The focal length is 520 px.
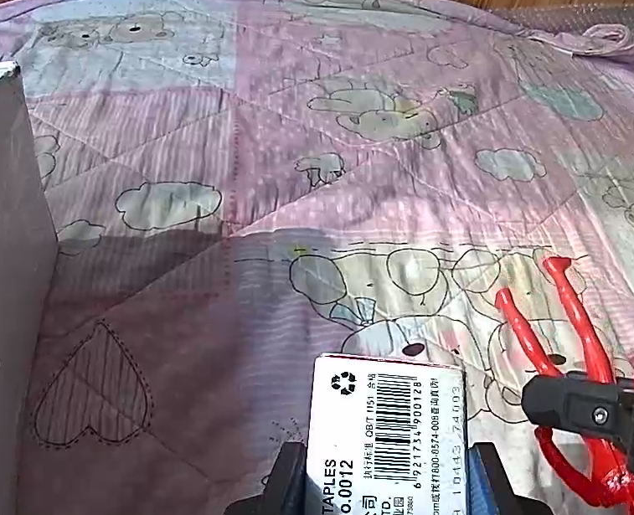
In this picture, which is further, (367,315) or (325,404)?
(367,315)

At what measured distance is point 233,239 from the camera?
299 millimetres

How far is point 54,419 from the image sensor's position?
0.210m

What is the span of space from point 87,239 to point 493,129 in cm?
34.4

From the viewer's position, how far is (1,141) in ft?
0.608

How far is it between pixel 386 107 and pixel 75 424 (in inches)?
13.51

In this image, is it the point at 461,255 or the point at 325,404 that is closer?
the point at 325,404

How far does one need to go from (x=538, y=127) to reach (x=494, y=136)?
0.067 metres

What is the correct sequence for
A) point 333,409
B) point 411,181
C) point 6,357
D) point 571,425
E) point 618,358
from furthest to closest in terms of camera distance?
point 411,181
point 618,358
point 6,357
point 571,425
point 333,409

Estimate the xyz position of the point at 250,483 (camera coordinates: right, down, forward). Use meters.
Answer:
(-0.030, 0.095, 0.204)

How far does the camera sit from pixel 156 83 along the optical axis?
0.414 m

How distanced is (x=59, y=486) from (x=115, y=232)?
152 mm

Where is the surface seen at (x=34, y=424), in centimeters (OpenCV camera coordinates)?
(-13.6, 7.3, 20.8)

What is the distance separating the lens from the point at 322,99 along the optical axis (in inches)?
16.65

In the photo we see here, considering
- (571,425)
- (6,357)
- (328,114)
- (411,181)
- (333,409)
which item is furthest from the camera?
(328,114)

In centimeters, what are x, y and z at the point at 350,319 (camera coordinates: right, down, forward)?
(1.8, 3.3, 27.0)

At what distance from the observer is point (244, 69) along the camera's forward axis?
44.2 cm

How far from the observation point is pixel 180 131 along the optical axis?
368mm

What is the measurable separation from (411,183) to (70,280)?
234mm

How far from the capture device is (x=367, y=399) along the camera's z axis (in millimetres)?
113

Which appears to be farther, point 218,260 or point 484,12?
point 484,12

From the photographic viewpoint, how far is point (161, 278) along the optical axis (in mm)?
274

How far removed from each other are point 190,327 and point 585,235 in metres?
0.286
